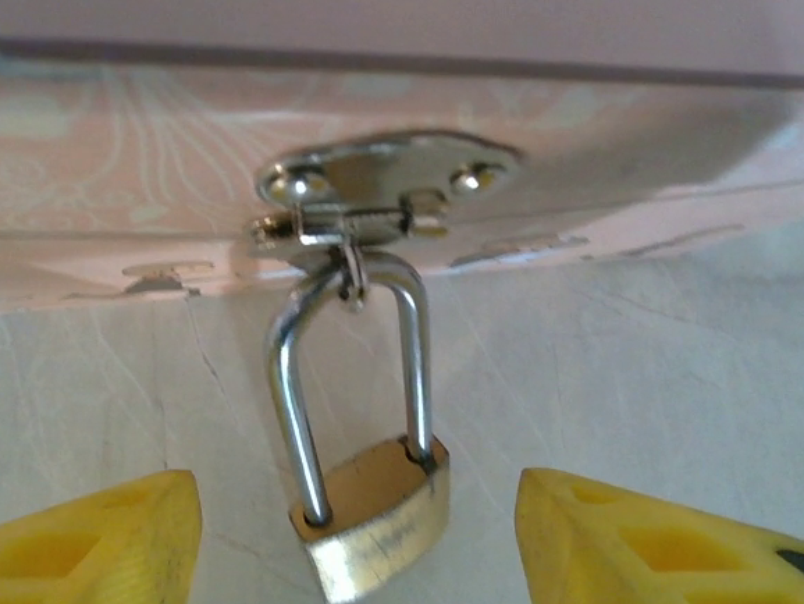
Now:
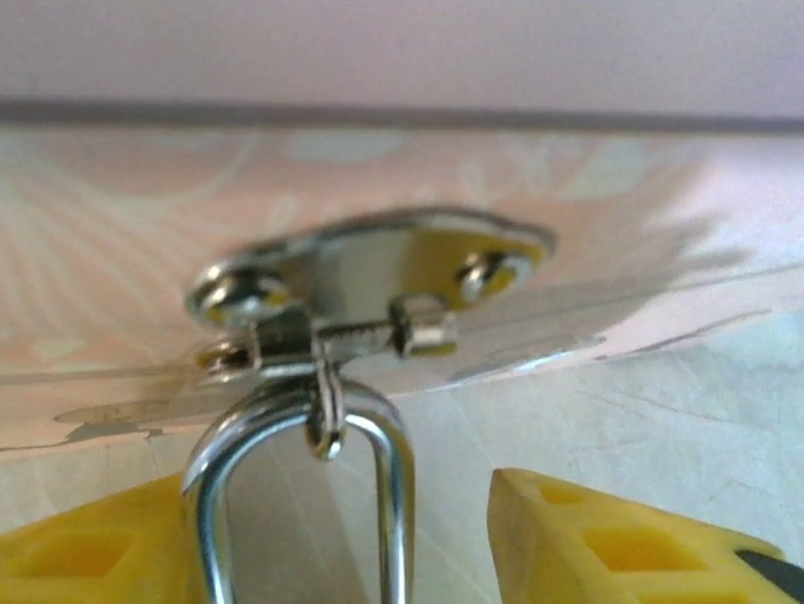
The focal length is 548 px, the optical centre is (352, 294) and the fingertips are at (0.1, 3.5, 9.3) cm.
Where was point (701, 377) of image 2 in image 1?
[679, 283]
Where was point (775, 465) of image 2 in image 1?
[729, 364]
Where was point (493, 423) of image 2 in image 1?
[484, 308]
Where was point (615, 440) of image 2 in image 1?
[590, 331]
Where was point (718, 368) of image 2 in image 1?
[697, 276]
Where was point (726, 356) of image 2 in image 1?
[707, 267]
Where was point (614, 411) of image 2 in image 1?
[593, 306]
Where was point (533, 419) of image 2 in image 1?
[520, 307]
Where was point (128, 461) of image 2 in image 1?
[169, 317]
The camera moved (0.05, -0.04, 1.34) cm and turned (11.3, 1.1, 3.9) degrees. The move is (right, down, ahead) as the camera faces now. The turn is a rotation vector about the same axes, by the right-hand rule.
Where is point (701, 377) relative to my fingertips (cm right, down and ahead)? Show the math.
In image 1: (679, 283)
Lens distortion: small
Without the rotation = (679, 283) rotated by (-11.3, -1.1, -3.9) degrees = (671, 369)
Parallax in x = 671 - 701 = -30 px
Pixels from centre = 671 - 352 = 319 px
Depth = (focal length × move right - pixels from centre × move ahead) / parallax = (548 × 0.05 - 319 × 1.34) / (-30) = (27.4 - 427.46) / (-30) = -400.06 / (-30) = 13.3 cm
Right of the camera ≈ 8.6 cm
Down from the camera ≈ 2.1 cm
Offset = (right, down, depth) - fingertips = (8.6, 2.1, 13.3) - (0.1, 3.5, 9.3) = (8.5, -1.4, 4.0) cm
Between the fingers? no
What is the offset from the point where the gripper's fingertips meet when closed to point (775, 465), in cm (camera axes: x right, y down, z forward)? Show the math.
In image 1: (729, 364)
Lens distortion: small
Without the rotation = (729, 364) rotated by (-11.3, -1.1, -3.9) degrees = (736, 450)
Parallax in x = 736 - 775 = -39 px
Pixels from centre = 736 - 352 = 384 px
Depth = (focal length × move right - pixels from centre × move ahead) / parallax = (548 × 0.05 - 384 × 1.34) / (-39) = (27.4 - 514.56) / (-39) = -487.16 / (-39) = 12.5 cm
Right of the camera ≈ 9.8 cm
Down from the camera ≈ 4.0 cm
Offset = (right, down, depth) - fingertips = (9.8, 4.0, 12.5) - (0.1, 3.5, 9.3) = (9.7, 0.5, 3.2) cm
Between the fingers? no
